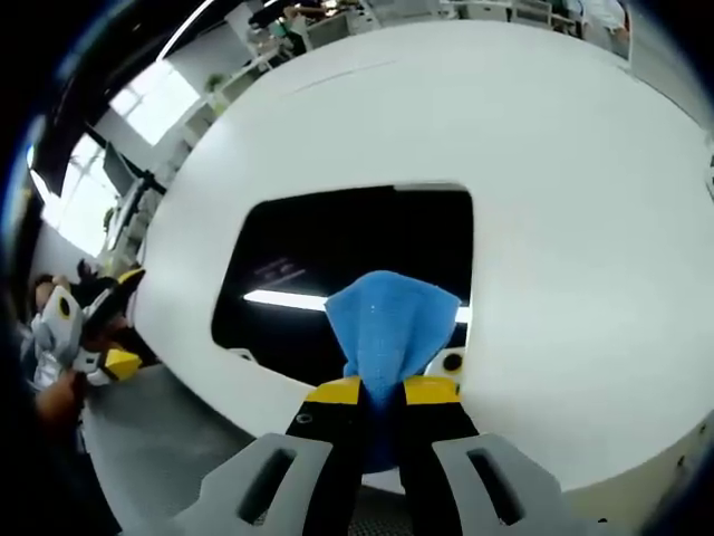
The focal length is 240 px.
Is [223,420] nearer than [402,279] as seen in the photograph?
No

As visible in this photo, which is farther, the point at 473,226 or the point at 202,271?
the point at 202,271

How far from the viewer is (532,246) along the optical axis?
0.428 feet

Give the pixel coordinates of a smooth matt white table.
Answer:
(580,201)

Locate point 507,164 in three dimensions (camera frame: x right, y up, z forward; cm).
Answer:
(11.5, 9.1, 15.8)

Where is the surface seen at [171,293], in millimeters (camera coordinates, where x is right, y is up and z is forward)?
(-309, -30, 267)

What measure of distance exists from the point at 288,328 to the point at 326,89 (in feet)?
1.383

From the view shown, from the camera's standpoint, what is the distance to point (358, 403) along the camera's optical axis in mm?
81

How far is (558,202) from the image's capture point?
13.2 cm

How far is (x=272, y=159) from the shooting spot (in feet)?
0.920

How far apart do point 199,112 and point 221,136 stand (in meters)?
4.215

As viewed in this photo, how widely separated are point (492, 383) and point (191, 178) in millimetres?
694

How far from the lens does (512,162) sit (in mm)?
157

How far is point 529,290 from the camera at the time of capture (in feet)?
0.401

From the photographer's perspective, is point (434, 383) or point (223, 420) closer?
point (434, 383)

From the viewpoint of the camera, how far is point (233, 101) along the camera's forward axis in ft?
7.876

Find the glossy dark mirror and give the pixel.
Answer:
[335,262]

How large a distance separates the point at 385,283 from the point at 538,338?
99 millimetres

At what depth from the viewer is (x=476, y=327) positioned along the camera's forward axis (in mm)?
127
